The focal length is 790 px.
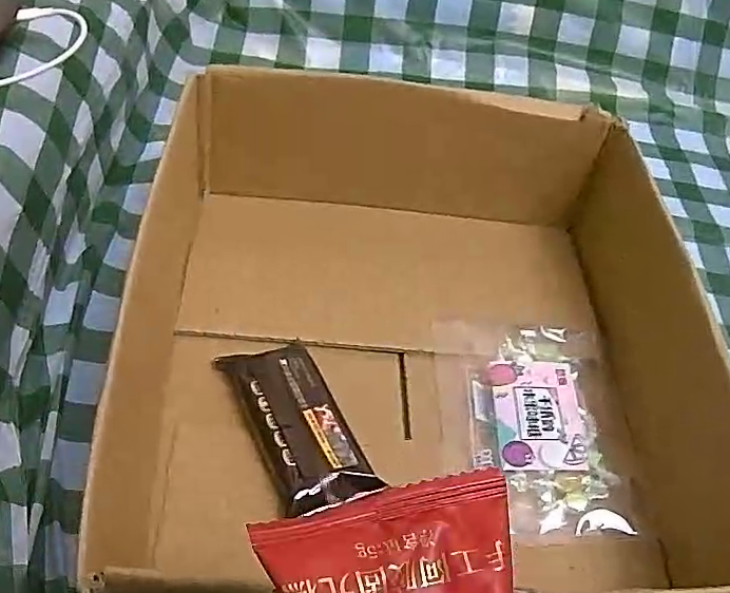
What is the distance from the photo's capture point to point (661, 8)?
0.733 metres

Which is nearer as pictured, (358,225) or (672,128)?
(358,225)

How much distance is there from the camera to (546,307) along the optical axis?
1.681 ft

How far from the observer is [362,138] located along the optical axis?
526mm

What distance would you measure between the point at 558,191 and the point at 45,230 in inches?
13.73

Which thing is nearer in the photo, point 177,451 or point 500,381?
point 177,451

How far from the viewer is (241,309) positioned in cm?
47.9

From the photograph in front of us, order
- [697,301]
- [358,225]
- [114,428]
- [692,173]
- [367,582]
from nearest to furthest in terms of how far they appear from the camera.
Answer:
[367,582]
[114,428]
[697,301]
[358,225]
[692,173]

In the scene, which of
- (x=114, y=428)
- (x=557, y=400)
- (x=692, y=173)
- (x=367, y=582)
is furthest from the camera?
(x=692, y=173)

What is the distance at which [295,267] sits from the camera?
0.512 metres

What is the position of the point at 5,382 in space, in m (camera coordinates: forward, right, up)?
(0.395, -0.196, -0.041)

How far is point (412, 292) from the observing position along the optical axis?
1.672 feet

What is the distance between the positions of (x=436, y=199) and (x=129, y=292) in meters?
0.277

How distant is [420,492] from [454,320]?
34.4 centimetres

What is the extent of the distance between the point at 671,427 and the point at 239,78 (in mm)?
337

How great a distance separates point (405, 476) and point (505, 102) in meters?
0.257

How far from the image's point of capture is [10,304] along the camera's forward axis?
407 mm

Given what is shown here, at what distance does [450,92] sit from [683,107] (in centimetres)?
38.3

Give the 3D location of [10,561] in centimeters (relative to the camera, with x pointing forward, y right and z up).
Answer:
(33.2, -17.2, -12.0)

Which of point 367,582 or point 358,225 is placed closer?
point 367,582

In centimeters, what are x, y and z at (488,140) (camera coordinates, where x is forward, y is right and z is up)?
(52.6, 8.3, 10.8)

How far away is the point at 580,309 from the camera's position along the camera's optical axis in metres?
0.513

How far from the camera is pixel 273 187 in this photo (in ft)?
1.810
